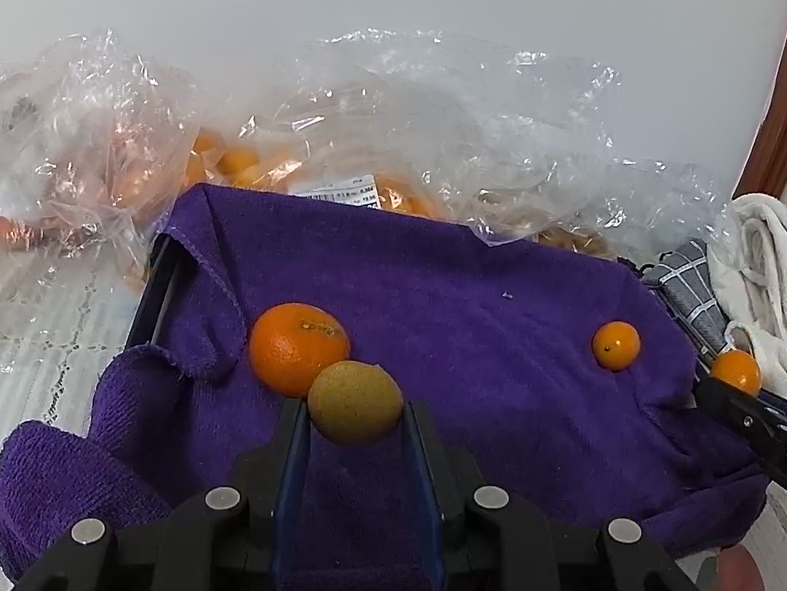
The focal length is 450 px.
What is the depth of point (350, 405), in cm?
11.3
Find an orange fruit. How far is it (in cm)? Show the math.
Pixel: (294, 340)
Opposite edges: (257, 377), (329, 314)
Apparent size = sqrt((329 - 257)^2 + (377 - 314)^2) = 96 px
Physical size ≈ 3.8 cm
Depth = focal length * physical size / apparent size = 450 * 3.8 / 96 = 17.8 cm
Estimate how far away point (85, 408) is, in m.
0.152
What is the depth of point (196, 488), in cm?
13.7
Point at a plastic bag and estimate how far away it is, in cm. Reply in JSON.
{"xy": [60, 163], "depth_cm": 19.7}
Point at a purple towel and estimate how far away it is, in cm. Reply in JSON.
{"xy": [484, 334], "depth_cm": 24.9}
